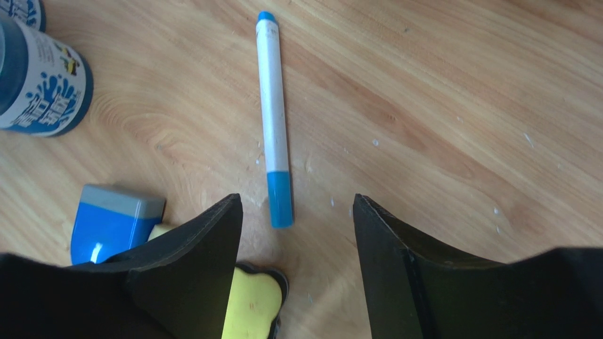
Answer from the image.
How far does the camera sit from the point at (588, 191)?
I'd say 145mm.
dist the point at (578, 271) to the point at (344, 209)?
Roughly 134mm.
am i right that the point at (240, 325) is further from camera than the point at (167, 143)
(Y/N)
N
